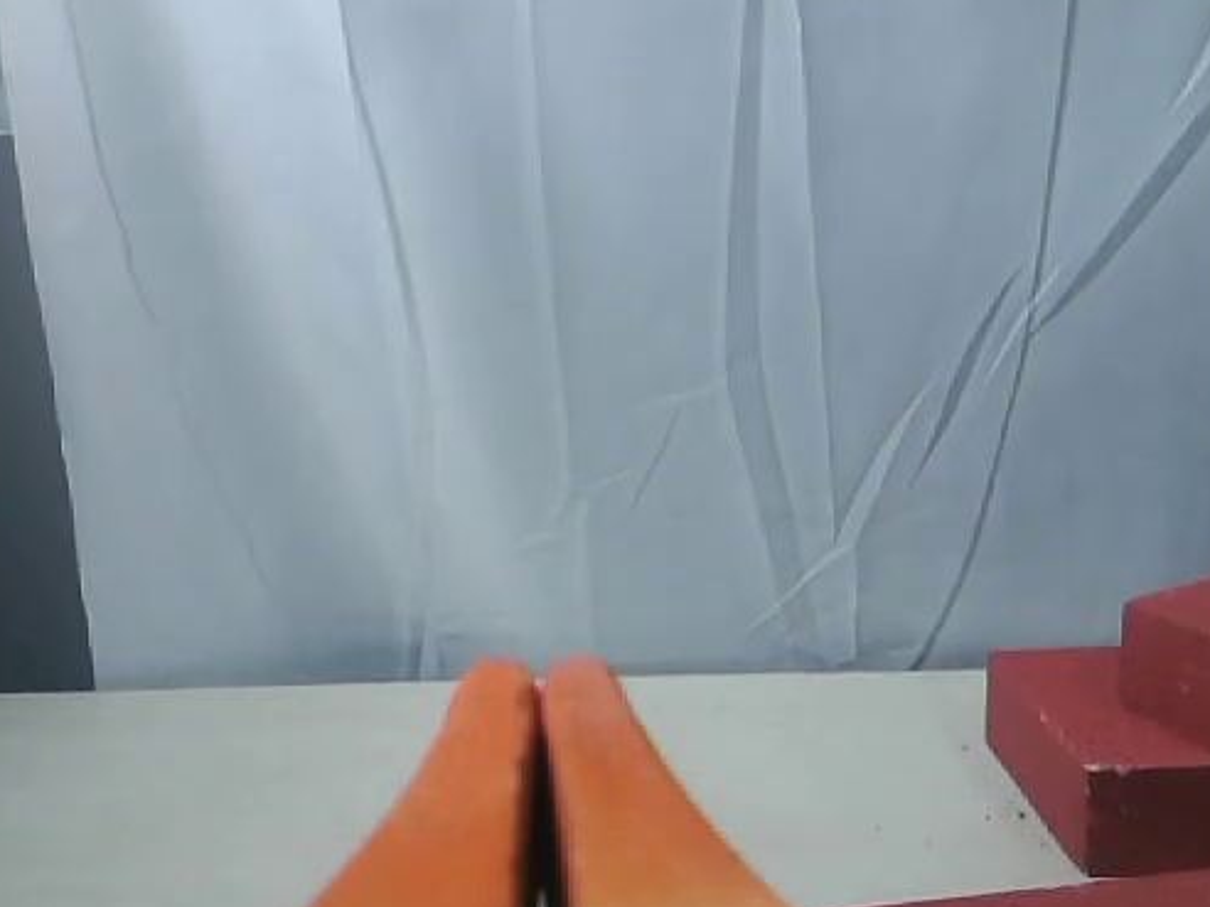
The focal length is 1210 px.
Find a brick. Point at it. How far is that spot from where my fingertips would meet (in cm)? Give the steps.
Where the fingertips would meet: at (542, 756), depth ≈ 12.0 cm
Brick: at (1127, 795), depth ≈ 49.6 cm
Ahead = object depth - fingertip depth = 49.6 - 12.0 = 37.6 cm
Right of the fingertips ≈ 24.2 cm
Down from the fingertips ≈ 11.5 cm
Total distance = √(ahead² + right² + down²) = √(37.6² + 24.2² + 11.5²) = 46.2 cm
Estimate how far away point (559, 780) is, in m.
0.09
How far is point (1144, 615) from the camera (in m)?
0.54
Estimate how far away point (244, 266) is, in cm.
70.5
